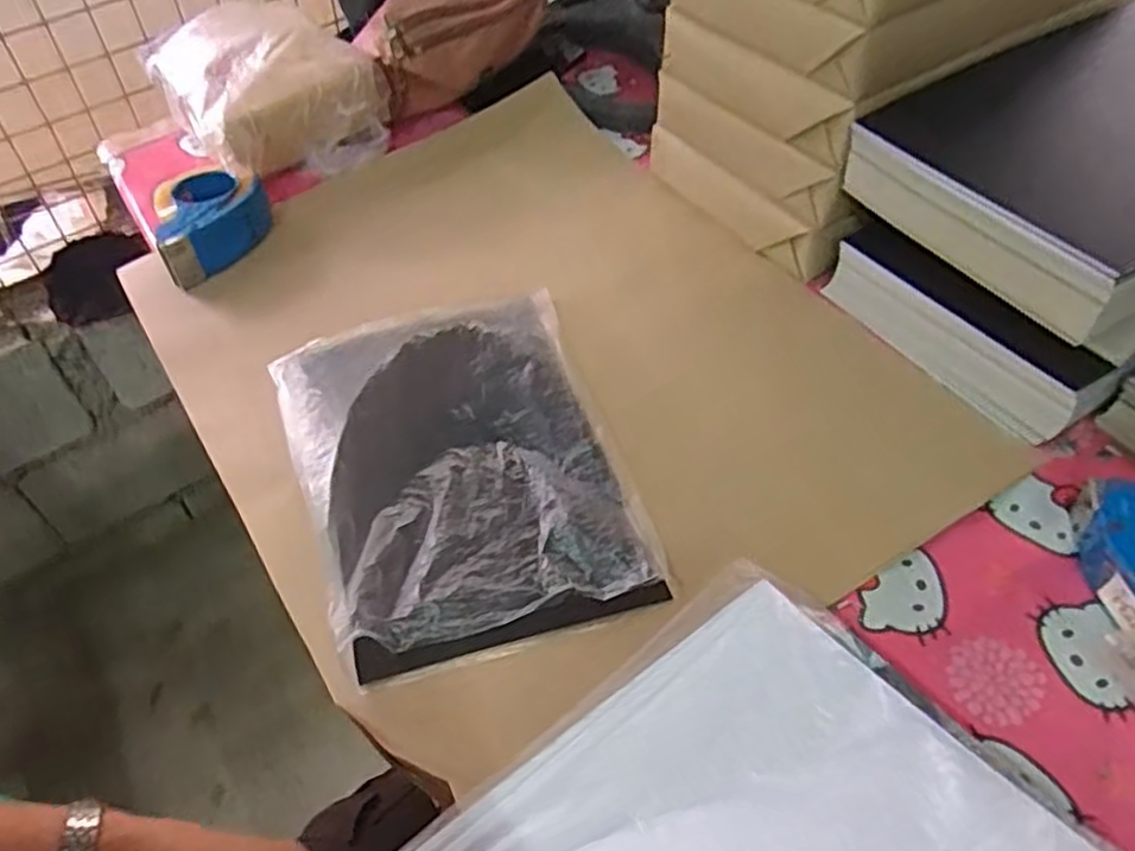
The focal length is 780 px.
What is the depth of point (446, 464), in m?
0.671
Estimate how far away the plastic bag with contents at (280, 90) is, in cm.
101.7
